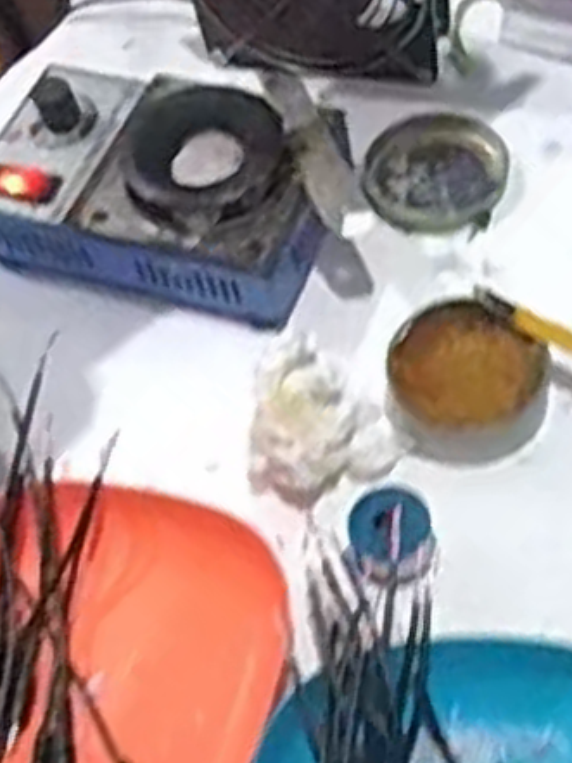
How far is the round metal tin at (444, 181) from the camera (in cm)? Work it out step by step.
Edges: (359, 173), (509, 173)
Physical size ≈ 7.0 cm
Size in pixels = 509 − 359 = 150 px
Focal length ≈ 1210 px
Distance from the camera = focal length × physical size / size in pixels = 1210 × 7.0 / 150 = 56.5 cm
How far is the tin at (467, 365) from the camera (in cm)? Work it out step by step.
Edges: (386, 364), (548, 364)
Physical size ≈ 6.5 cm
Size in pixels = 548 − 386 = 162 px
Distance from the camera = focal length × physical size / size in pixels = 1210 × 6.5 / 162 = 48.5 cm
